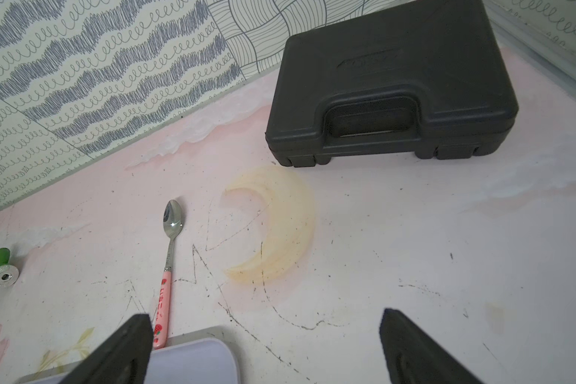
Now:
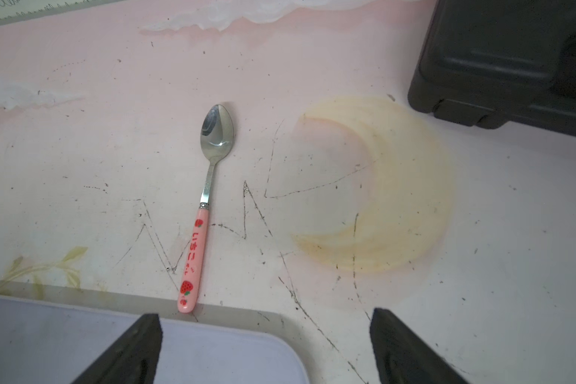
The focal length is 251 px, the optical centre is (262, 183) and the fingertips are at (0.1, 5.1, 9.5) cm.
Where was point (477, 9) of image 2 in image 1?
[282, 108]
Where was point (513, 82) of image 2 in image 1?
[306, 140]
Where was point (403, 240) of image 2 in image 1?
[290, 250]
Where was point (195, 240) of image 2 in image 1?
[162, 294]
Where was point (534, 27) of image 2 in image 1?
[307, 110]
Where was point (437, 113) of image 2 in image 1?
[294, 165]
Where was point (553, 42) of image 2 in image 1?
[316, 115]
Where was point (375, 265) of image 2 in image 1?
[276, 272]
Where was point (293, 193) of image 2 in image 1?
[223, 242]
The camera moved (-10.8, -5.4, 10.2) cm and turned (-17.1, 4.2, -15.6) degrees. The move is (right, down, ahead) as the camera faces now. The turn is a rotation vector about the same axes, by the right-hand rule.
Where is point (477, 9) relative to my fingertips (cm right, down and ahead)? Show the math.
Same point in image 1: (282, 108)
Lens distortion: small
Corrected for the turn = (282, 108) rotated by (17.1, -4.2, 15.6) degrees = (298, 25)
Parallax in x = 298 − 477 = -179 px
Pixels from centre = 298 − 262 = 36 px
Depth = (focal length × move right − pixels from centre × move ahead) / parallax = (251 × (-10.8) − 36 × 10.2) / (-179) = (-2710.8 − 367.2) / (-179) = -3078 / (-179) = 17.2 cm
Right of the camera ≈ 14.8 cm
Down from the camera ≈ -11.2 cm
Offset = (right, down, depth) − fingertips = (14.8, -11.2, 17.2) − (0.1, 5.1, 9.5) = (14.7, -16.3, 7.7) cm
If I closed now, would that point be between the fingertips? no
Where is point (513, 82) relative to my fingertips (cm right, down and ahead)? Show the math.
Same point in image 1: (306, 140)
Lens distortion: small
Corrected for the turn = (306, 140) rotated by (17.1, -4.2, 15.6) degrees = (312, 71)
Parallax in x = 312 − 513 = -201 px
Pixels from centre = 312 − 262 = 50 px
Depth = (focal length × move right − pixels from centre × move ahead) / parallax = (251 × (-10.8) − 50 × 10.2) / (-201) = (-2710.8 − 510) / (-201) = -3220.8 / (-201) = 16.0 cm
Right of the camera ≈ 16.1 cm
Down from the camera ≈ -6.0 cm
Offset = (right, down, depth) − fingertips = (16.1, -6.0, 16.0) − (0.1, 5.1, 9.5) = (16.0, -11.1, 6.5) cm
If I closed now, would that point be between the fingertips? no
